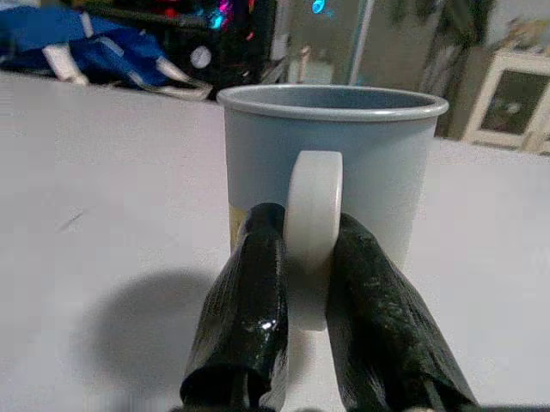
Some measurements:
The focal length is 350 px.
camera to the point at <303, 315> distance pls Depth: 8.3 cm.
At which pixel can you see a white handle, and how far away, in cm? <313, 233>, 7.6 cm
